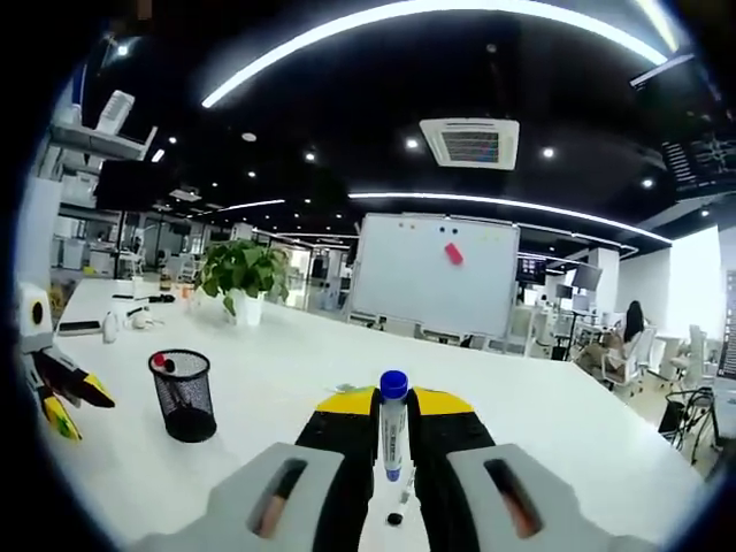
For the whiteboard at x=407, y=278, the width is 61.5 cm.
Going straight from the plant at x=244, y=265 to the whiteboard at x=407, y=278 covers 88.6 cm.
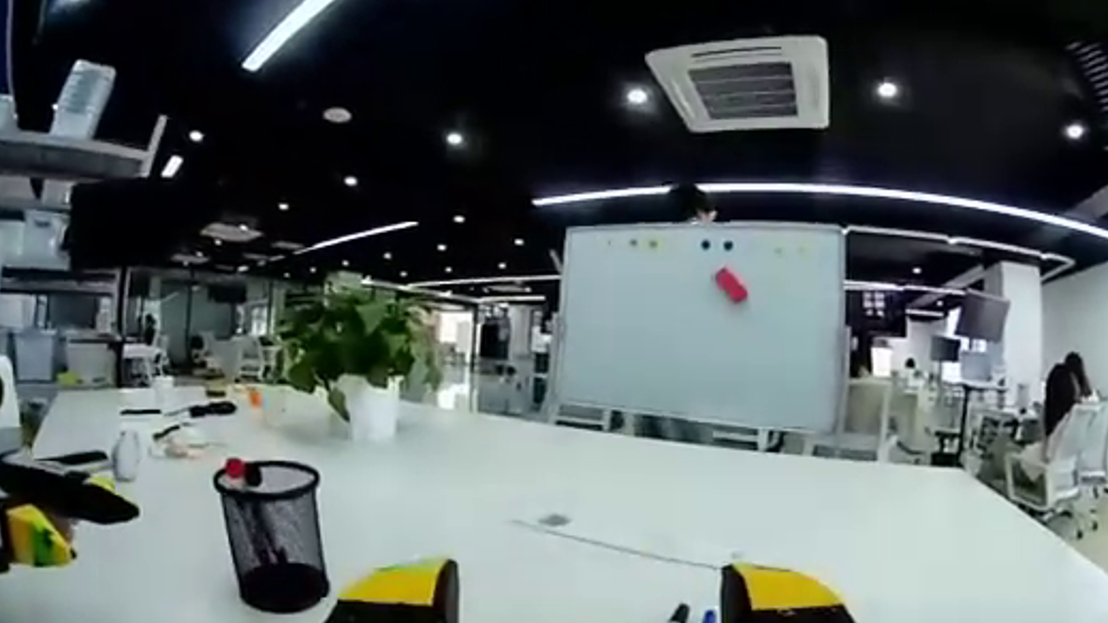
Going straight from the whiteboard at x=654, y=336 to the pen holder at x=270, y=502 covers 123.4 cm.
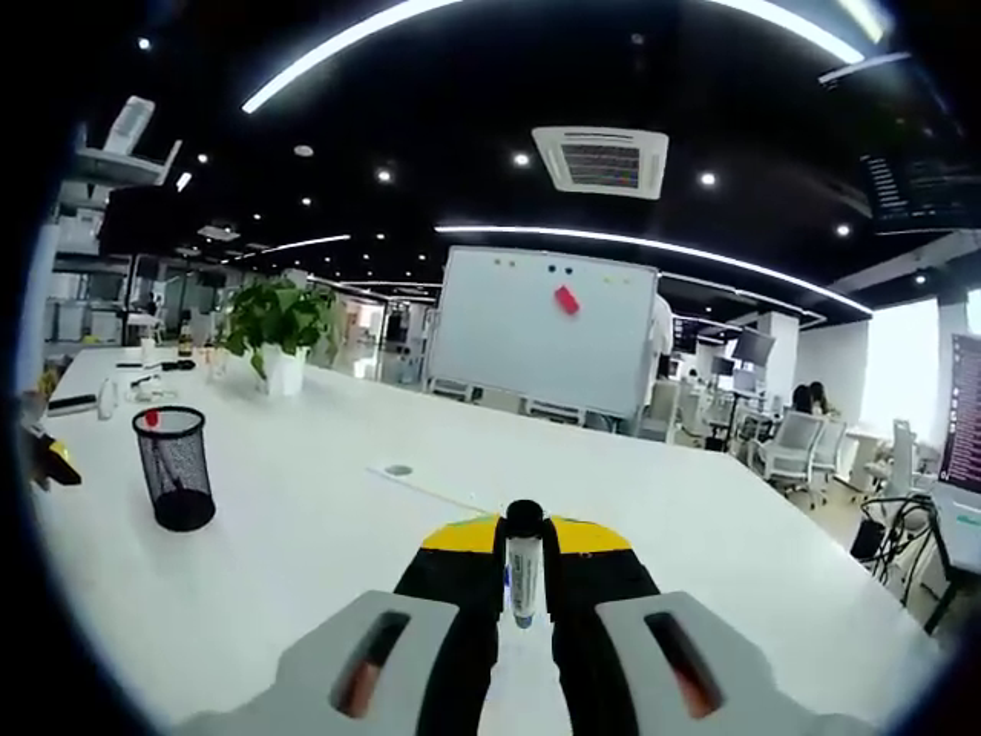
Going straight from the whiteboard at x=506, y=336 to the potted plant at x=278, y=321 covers 88.6 cm.
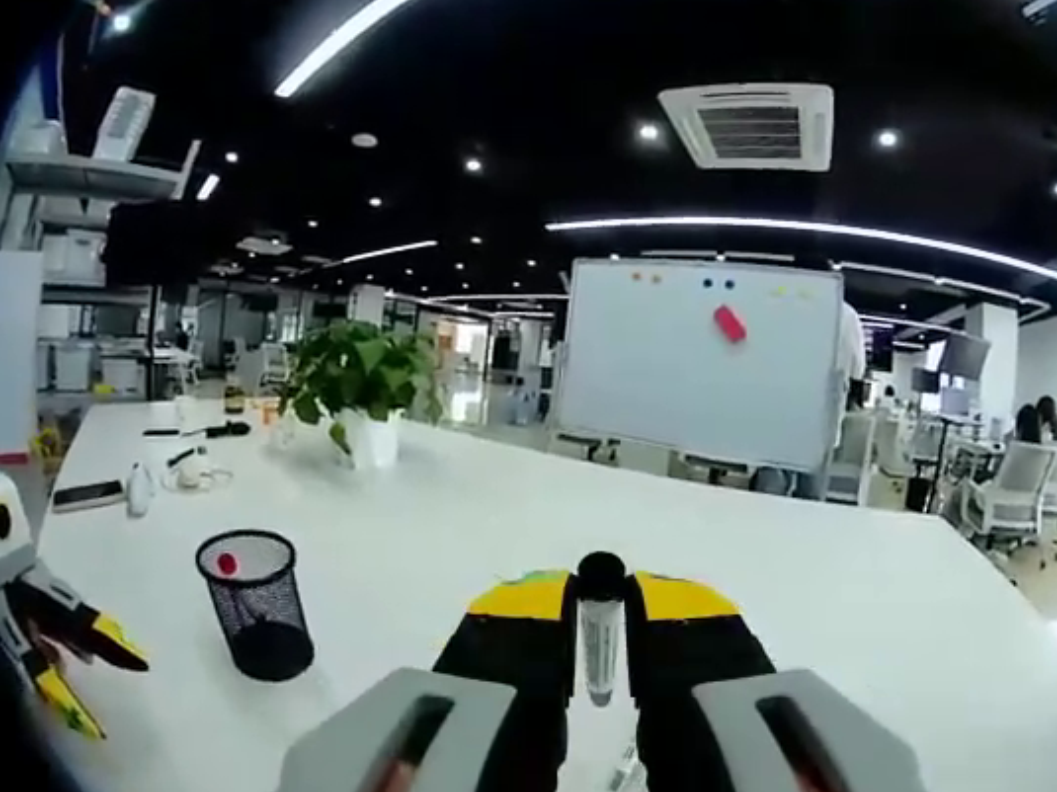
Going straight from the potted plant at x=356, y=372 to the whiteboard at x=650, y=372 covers 89.3 cm.
